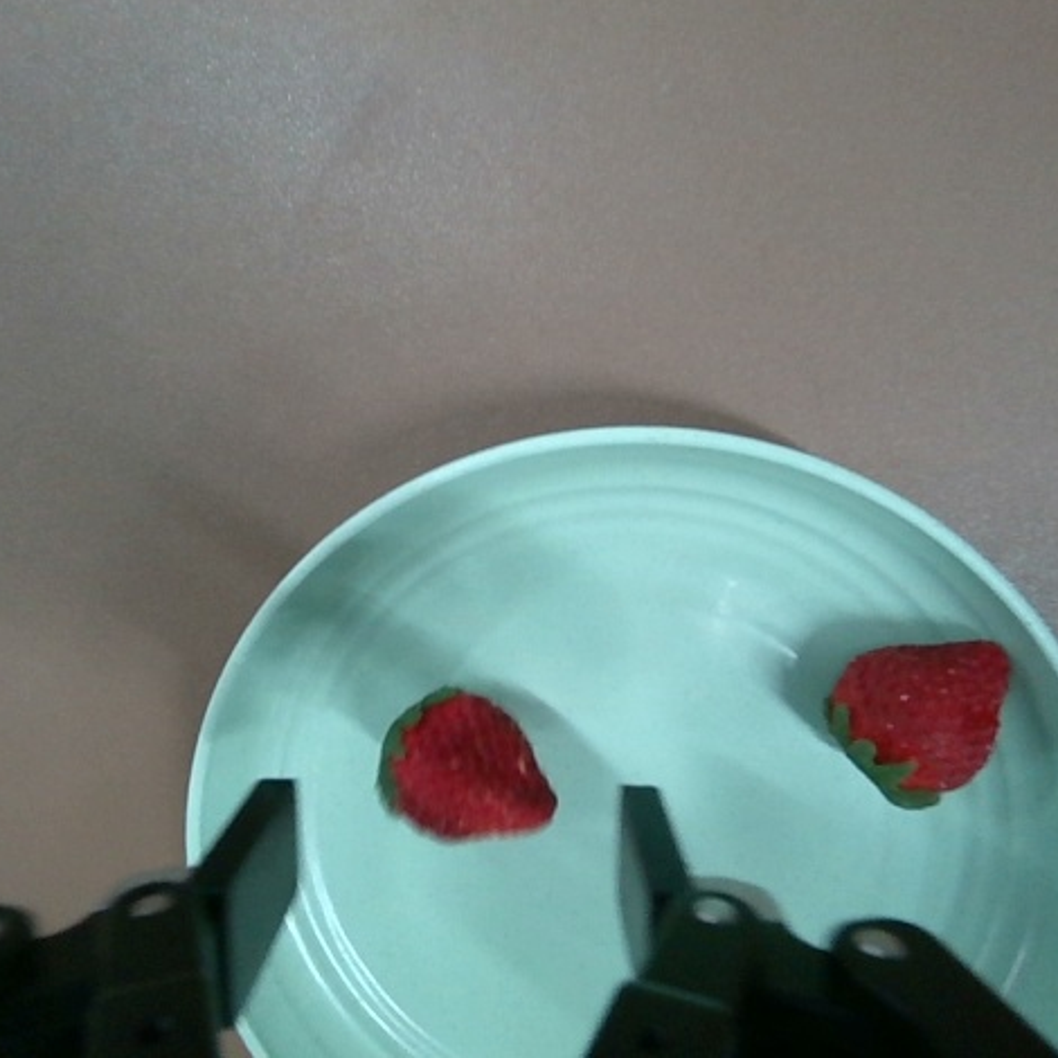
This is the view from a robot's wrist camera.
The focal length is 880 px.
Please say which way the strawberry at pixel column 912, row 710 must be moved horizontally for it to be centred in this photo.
left
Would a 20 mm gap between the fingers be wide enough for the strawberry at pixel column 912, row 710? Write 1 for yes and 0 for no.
0
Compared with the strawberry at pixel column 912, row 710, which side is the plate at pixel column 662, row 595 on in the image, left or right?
left
